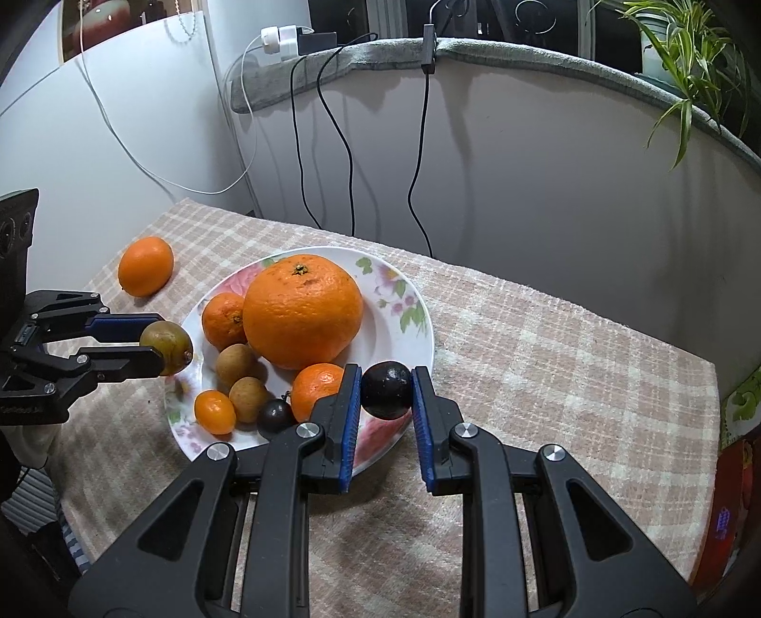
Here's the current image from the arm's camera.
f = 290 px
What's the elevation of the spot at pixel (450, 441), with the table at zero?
8.0cm.

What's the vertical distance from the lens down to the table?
16.7cm.

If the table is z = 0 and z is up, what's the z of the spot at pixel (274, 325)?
5.3cm.

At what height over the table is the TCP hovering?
4.7cm.

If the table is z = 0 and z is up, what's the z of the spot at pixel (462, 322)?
0.0cm.

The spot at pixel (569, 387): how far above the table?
0.0cm.

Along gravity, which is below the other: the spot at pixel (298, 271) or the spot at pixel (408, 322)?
The spot at pixel (408, 322).

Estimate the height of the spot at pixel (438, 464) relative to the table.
8.3cm.

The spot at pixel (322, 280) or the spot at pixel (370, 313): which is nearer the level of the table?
The spot at pixel (370, 313).

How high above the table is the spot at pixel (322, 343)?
3.9cm.

